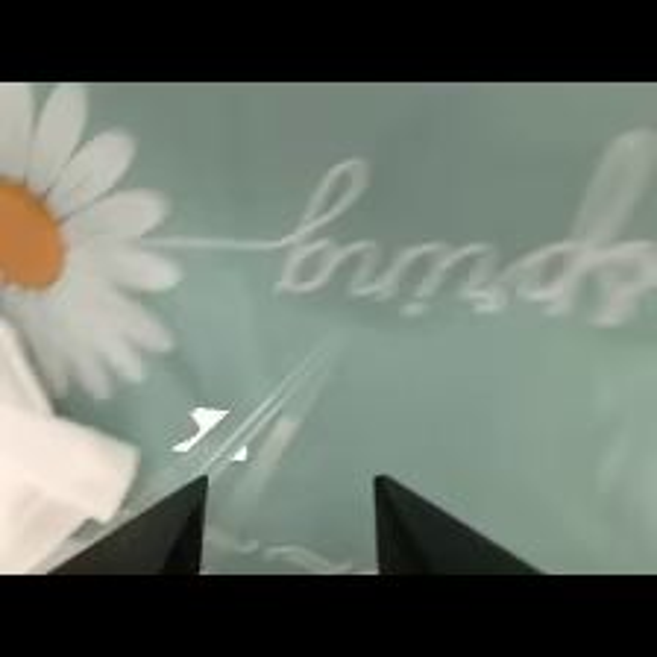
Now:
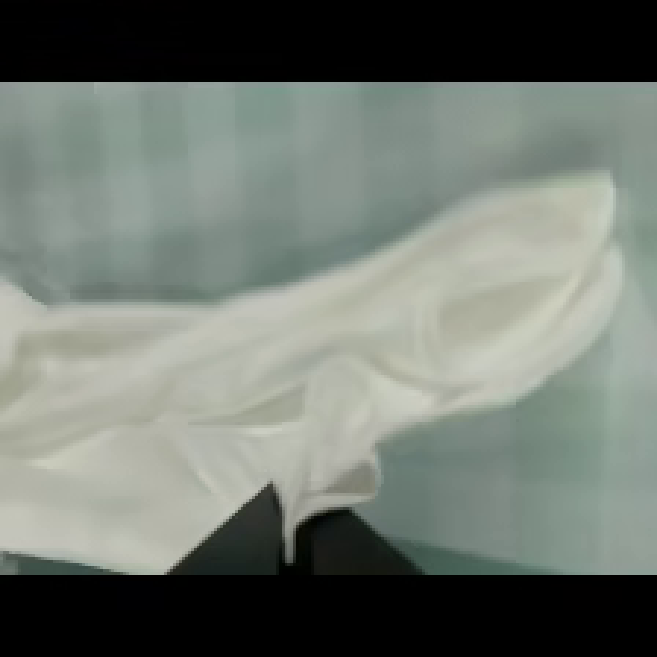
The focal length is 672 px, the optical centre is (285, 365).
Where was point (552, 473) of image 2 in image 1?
out of view
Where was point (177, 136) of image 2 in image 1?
out of view
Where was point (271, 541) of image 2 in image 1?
on the gripper
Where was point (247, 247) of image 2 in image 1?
out of view
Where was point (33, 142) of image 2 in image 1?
out of view
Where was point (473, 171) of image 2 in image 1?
out of view
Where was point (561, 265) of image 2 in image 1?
out of view
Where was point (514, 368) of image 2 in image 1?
out of view
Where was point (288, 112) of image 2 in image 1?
out of view
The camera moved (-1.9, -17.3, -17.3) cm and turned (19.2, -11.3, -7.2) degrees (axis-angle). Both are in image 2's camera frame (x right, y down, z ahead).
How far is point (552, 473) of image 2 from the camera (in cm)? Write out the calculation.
Match in image 1: out of view, so can't triangulate
Depth by eye ≈ 31.0 cm
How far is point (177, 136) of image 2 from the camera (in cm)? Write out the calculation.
Match in image 1: out of view, so can't triangulate
Depth by eye ≈ 40.3 cm
